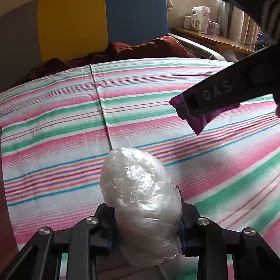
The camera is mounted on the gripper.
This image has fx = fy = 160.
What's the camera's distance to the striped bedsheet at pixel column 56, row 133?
Estimated at 17.8 centimeters.

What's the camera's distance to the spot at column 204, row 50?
Estimated at 61.5 centimeters.

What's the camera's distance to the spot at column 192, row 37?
Estimated at 87.6 centimeters.

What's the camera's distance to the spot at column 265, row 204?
Estimated at 11.3 centimeters.

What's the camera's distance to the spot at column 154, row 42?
Estimated at 45.7 centimeters.

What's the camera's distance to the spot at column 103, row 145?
Estimated at 16.5 centimeters.

